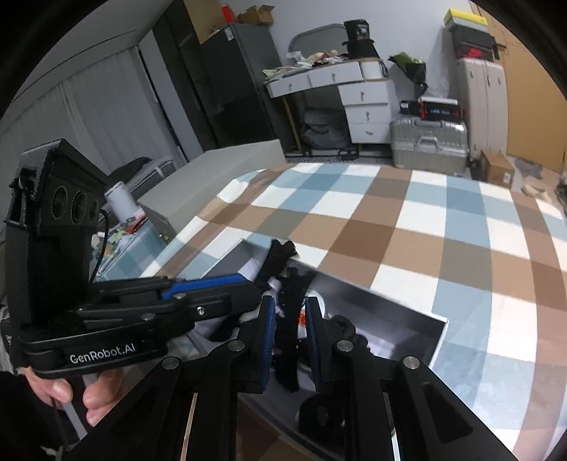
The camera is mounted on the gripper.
- Camera distance of the spot at pixel column 314, row 400? Give it in mm. A rough figure will do. Reply in plain English.
- The camera is 114 millimeters from the spot at pixel column 314, row 400.
- Tell me: the white cup at pixel column 121, row 206 or the spot at pixel column 239, row 311, which is nearer the camera? Reply in plain English.
- Closer: the spot at pixel column 239, row 311
- how far away is the spot at pixel column 392, row 198 from the camera in this shot
Give it in mm. A rough figure will do. Reply in plain English.
- I'd estimate 289 millimeters.
